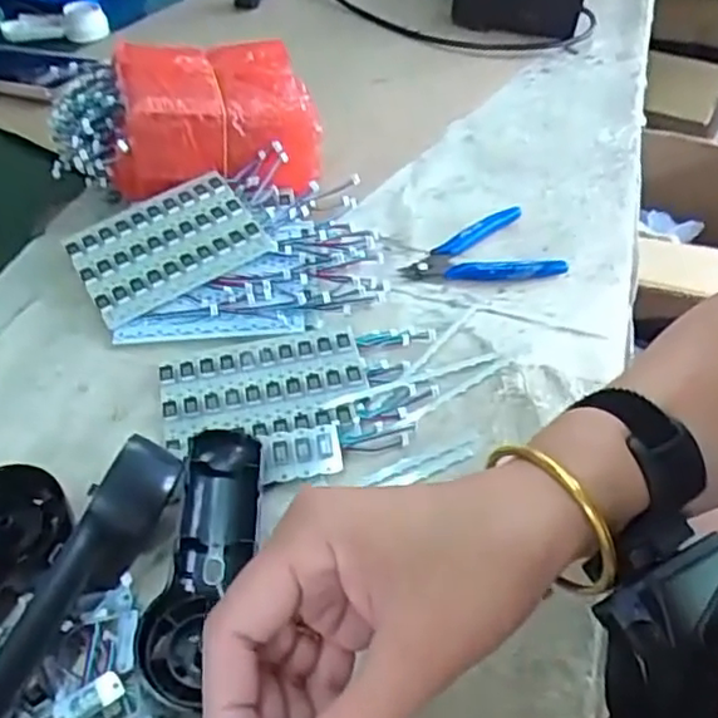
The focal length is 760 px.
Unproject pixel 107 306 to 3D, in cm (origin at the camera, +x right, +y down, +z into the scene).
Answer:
(-17.2, -3.6, 51.8)

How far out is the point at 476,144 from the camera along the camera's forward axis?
0.697 m

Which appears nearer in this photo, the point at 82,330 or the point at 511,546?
the point at 511,546

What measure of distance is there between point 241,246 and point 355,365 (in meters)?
0.130

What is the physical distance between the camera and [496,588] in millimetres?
245

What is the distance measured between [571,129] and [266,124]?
1.018 ft

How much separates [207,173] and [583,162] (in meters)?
0.338

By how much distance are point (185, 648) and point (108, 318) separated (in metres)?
0.248

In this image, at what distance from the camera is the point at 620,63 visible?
32.49 inches

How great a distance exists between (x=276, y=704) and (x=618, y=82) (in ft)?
2.458

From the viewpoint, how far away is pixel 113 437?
455mm

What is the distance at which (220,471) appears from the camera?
0.420 metres

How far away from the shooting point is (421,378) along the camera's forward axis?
49.0cm

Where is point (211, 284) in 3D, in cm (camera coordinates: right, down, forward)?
(-10.3, -5.2, 53.0)

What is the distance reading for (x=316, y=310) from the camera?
0.517 m

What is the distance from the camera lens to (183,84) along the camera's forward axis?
57.3cm

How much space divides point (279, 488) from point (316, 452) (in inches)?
1.16

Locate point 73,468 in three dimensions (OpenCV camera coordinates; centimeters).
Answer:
(-16.6, 6.4, 44.1)

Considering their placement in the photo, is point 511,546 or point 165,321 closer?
point 511,546

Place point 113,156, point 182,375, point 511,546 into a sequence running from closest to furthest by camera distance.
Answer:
1. point 511,546
2. point 182,375
3. point 113,156

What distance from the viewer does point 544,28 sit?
32.71 inches

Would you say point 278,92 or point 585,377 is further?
point 278,92

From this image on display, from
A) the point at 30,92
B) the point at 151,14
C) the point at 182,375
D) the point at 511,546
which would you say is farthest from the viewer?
the point at 151,14
